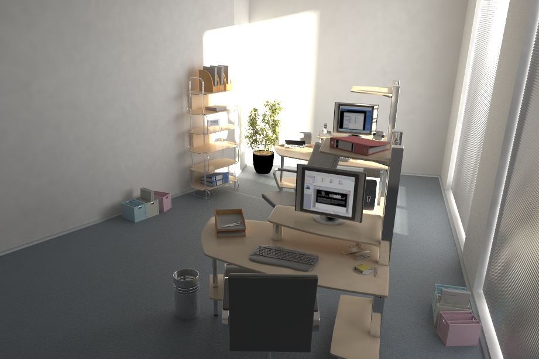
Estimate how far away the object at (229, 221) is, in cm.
414.1
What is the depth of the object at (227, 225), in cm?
416.3
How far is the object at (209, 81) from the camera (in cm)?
660.6
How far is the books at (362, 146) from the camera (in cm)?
360.9
